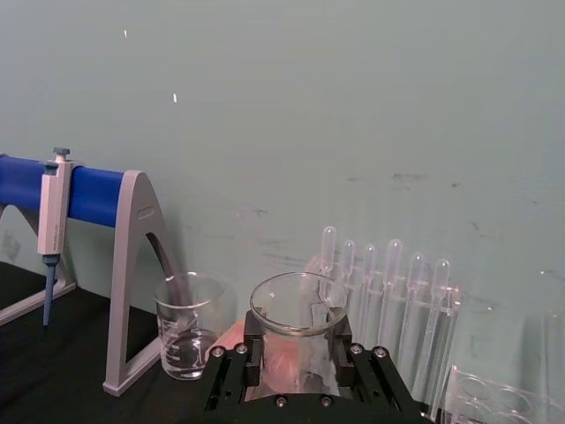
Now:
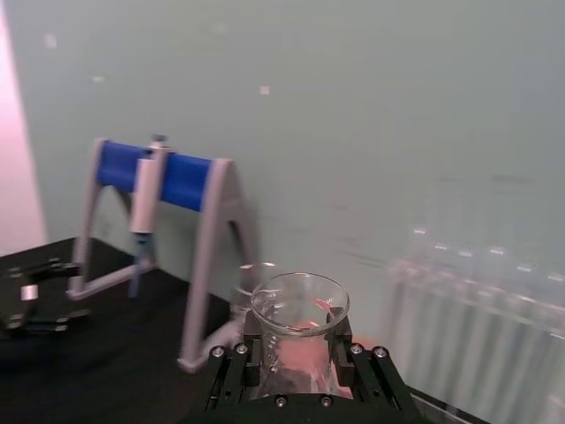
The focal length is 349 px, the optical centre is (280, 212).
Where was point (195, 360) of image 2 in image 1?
[120, 383]
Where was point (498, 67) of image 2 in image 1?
[384, 78]
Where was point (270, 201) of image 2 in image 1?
[190, 210]
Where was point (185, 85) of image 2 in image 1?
[91, 93]
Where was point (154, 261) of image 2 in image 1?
[73, 280]
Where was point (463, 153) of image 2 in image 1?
[363, 156]
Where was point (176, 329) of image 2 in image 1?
[98, 352]
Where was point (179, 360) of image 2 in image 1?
[104, 384]
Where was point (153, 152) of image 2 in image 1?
[57, 167]
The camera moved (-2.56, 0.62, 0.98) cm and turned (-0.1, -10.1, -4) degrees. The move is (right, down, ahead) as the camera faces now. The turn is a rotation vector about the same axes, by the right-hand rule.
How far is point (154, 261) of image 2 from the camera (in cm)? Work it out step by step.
Same point in image 1: (73, 280)
Lens distortion: small
With the camera's turn undone = (73, 280) rotated by (0.1, 10.1, 4) degrees = (145, 262)
Parallax in x = 145 - 154 = -9 px, too small to triangulate
Depth ≈ 72.7 cm
